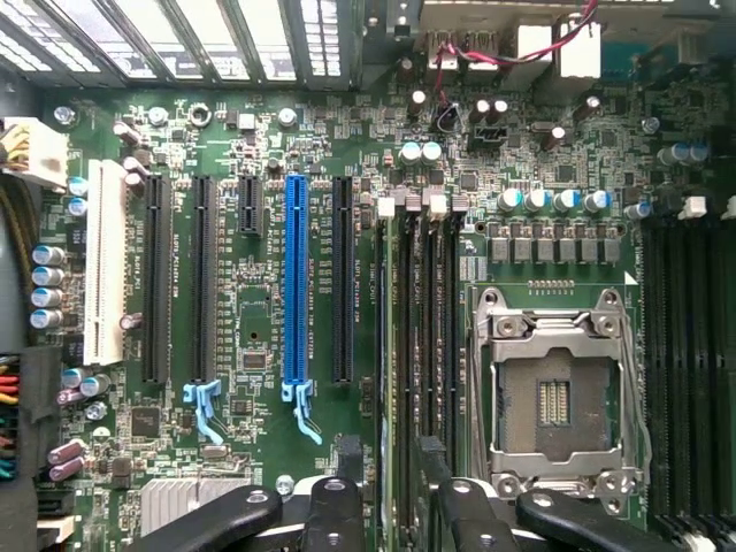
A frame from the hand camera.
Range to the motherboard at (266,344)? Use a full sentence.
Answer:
The camera depth at the motherboard at (266,344) is 20.5 cm.
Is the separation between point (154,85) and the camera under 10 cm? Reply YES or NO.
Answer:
NO
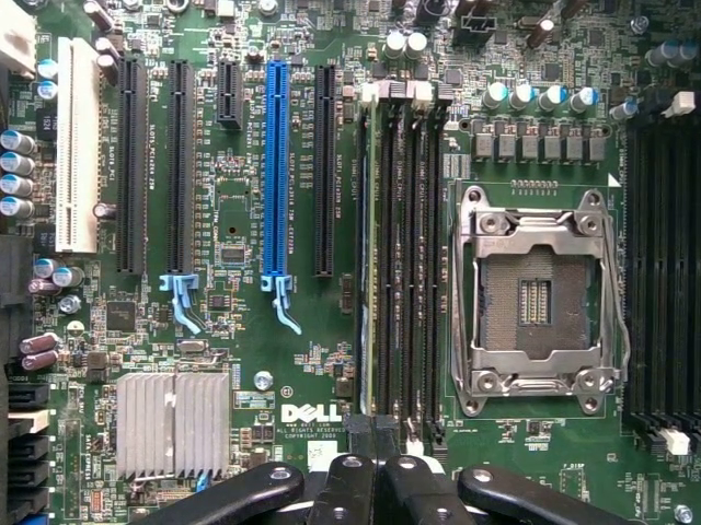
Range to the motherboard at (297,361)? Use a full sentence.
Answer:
The camera depth at the motherboard at (297,361) is 19.3 cm.
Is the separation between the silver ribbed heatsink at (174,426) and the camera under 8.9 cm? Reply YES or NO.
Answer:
NO
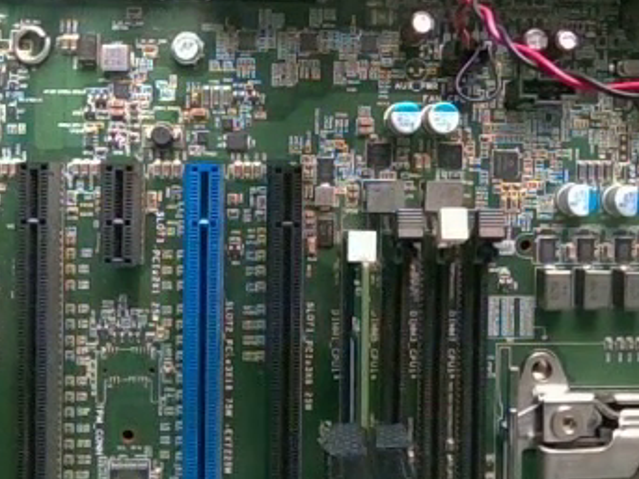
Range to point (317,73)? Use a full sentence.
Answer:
The camera depth at point (317,73) is 19.0 cm.
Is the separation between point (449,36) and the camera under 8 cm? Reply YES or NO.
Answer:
NO
